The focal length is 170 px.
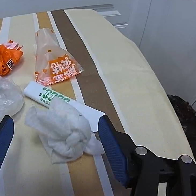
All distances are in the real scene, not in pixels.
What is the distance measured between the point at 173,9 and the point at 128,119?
47.6 centimetres

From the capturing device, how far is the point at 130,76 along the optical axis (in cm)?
21.6

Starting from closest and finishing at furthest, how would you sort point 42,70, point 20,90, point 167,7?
point 20,90 < point 42,70 < point 167,7

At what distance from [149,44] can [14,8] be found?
52.5cm

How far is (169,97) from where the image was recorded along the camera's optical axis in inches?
20.27

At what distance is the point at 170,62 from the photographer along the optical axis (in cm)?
57.0

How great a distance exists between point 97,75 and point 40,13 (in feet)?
0.708

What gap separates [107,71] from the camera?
8.50 inches

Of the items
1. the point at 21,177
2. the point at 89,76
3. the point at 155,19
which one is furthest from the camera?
the point at 155,19

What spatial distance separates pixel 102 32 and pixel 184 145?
22.2cm

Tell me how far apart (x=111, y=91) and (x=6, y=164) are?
0.452 feet

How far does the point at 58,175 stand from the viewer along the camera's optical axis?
0.428ft

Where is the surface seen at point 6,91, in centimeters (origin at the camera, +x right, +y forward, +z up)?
(-8.7, 14.2, 0.5)

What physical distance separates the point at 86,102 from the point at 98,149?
0.194ft

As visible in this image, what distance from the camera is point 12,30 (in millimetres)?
257

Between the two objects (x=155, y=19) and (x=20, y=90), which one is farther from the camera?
(x=155, y=19)

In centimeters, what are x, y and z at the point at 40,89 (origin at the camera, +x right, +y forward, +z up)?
(-6.1, 17.0, 0.8)

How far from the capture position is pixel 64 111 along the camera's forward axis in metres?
0.128

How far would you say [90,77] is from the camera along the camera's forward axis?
0.205 meters

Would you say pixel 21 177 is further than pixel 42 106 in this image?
No

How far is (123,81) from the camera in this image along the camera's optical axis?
20.8 centimetres

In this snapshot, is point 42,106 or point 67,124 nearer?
point 67,124

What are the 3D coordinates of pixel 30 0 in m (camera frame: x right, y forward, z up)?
(-0.184, 0.387, 0.281)
